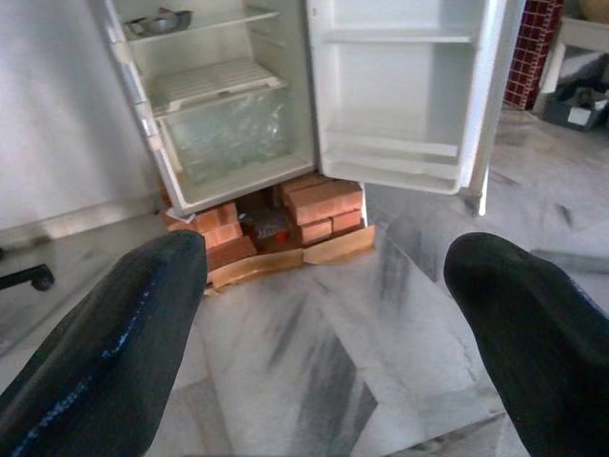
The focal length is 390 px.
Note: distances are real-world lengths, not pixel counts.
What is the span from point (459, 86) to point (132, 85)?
68.4 centimetres

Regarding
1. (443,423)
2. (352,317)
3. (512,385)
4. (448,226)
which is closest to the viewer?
(512,385)

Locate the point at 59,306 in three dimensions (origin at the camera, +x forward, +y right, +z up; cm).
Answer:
(113.2, -72.5, -23.0)

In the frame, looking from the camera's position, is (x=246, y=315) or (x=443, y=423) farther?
(x=246, y=315)

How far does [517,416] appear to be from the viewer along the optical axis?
76 mm

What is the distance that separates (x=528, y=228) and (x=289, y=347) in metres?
0.824

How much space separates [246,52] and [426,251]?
0.834m

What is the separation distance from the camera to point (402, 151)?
36.16 inches

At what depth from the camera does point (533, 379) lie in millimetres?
70

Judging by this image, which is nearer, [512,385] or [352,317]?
[512,385]

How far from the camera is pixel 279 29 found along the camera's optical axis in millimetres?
997

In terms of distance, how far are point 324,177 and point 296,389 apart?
59.7cm

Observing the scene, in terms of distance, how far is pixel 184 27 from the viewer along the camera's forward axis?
0.894 metres

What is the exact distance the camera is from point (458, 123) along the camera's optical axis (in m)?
0.830

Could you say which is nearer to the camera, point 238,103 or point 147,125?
point 147,125

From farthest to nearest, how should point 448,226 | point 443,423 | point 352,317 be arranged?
point 448,226 > point 352,317 > point 443,423

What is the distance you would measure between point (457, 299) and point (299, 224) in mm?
995

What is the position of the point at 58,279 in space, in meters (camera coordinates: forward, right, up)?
(1.221, -0.786, -0.163)

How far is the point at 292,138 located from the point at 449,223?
57.0 cm

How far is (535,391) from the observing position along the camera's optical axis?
70 mm

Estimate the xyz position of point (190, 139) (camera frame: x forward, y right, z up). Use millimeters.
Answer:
(1042, -313, 237)

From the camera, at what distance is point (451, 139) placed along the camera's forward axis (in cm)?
85.6

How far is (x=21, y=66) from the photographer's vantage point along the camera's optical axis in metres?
1.092
